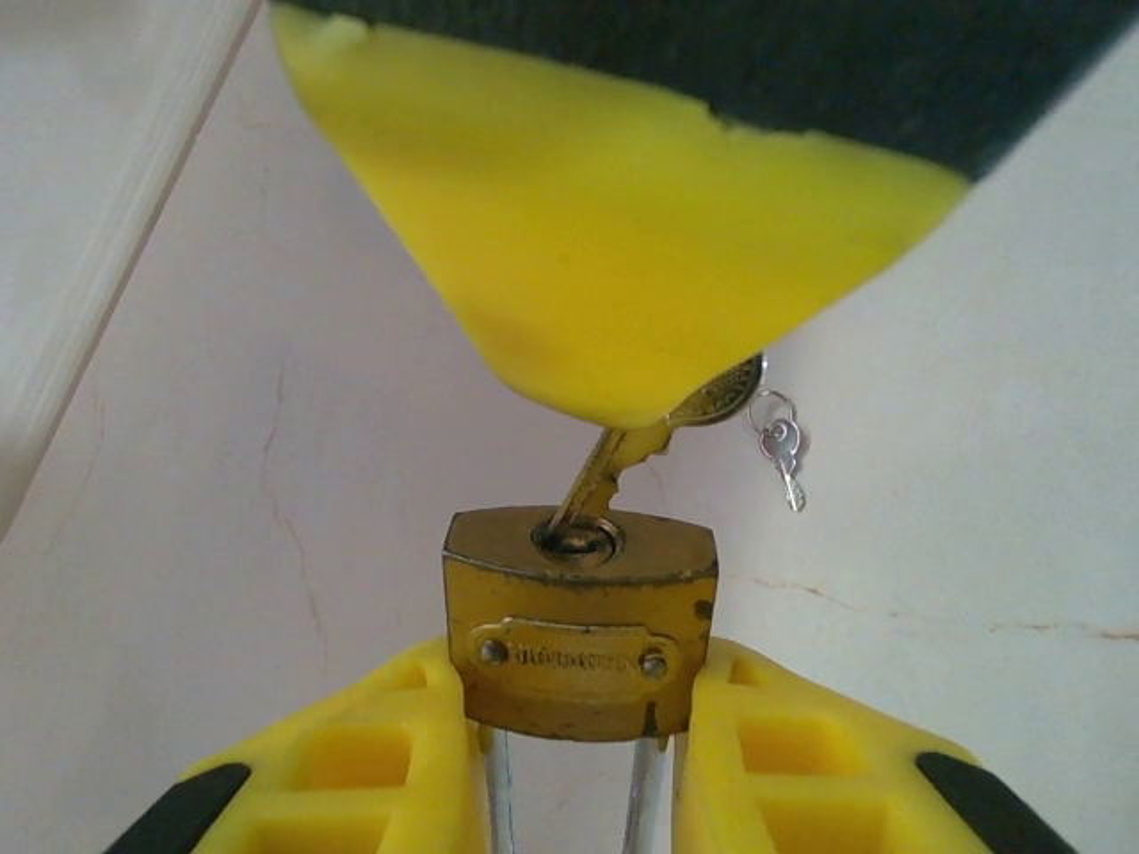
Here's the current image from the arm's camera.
With +z pointing forward from the camera, does the key at (780, 440) have the greater z coordinate compared with the brass padlock?
Answer: yes
In the image, which direction should the key at (780, 440) be nudged to increase its distance from the brass padlock, right or left?
Answer: right
Which direction would be a mistaken instruction for sliding from the key at (780, 440) over to the brass padlock in this image, left or right?
Answer: right
For which would a laser rangefinder at the camera measure a shorter light flight time: the key at (780, 440) or the brass padlock?
Answer: the brass padlock
